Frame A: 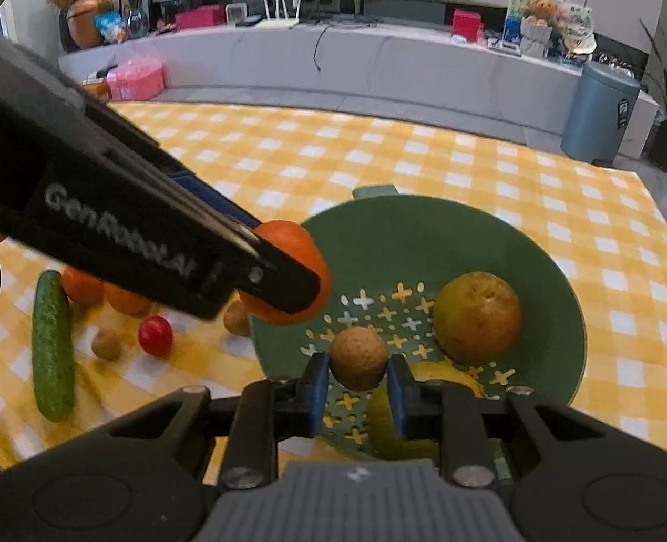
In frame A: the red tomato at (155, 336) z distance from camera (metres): 0.270
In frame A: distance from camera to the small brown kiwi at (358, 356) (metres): 0.136
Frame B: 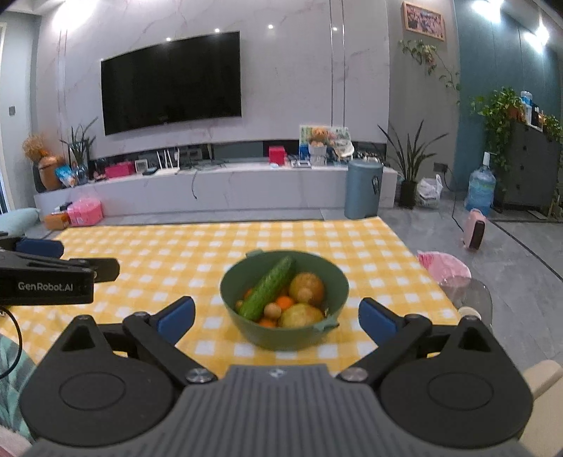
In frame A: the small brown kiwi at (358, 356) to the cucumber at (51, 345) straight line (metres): 0.254
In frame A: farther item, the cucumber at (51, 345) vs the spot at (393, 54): spot at (393, 54)
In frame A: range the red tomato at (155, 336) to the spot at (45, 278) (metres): 0.140
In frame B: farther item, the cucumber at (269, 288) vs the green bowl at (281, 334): cucumber
